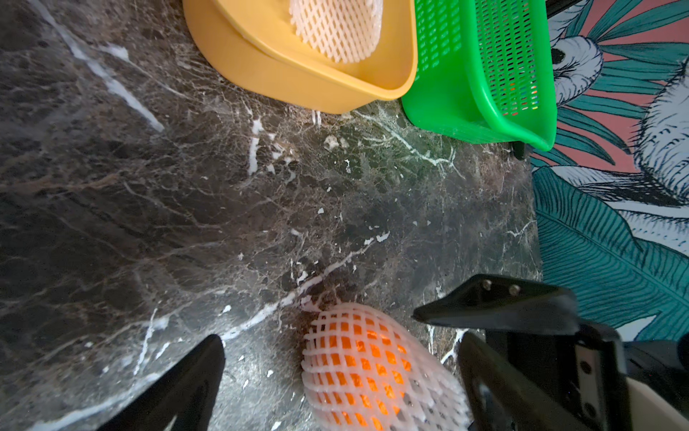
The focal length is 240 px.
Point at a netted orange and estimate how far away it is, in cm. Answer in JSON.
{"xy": [375, 369], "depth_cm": 13.7}
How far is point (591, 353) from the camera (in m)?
0.131
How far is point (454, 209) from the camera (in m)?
0.345
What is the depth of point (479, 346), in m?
0.083
